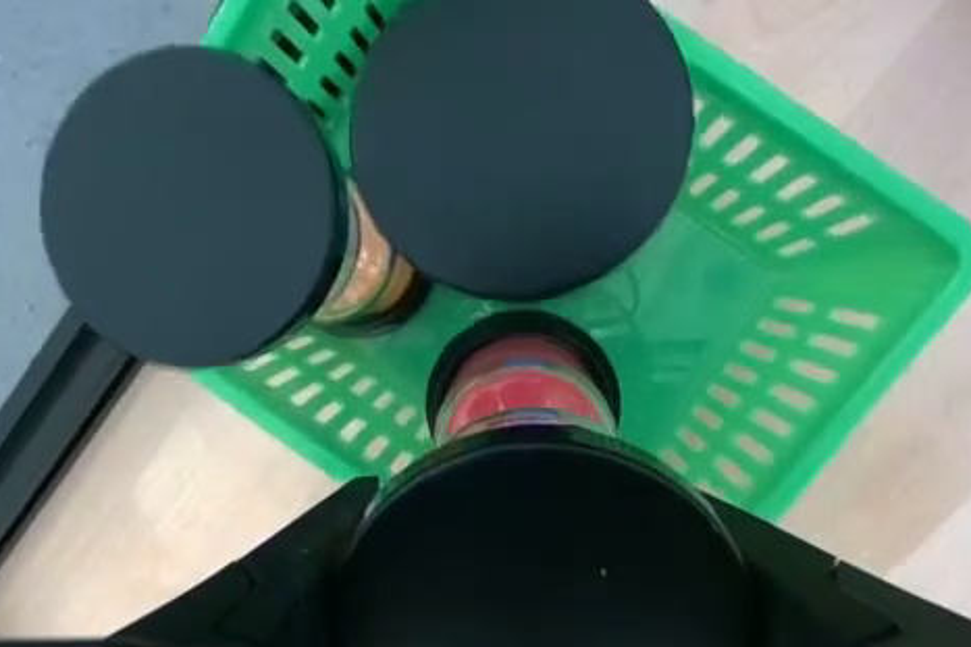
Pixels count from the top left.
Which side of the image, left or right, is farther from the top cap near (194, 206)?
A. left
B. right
B.
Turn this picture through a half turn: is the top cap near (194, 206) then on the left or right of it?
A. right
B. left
A.
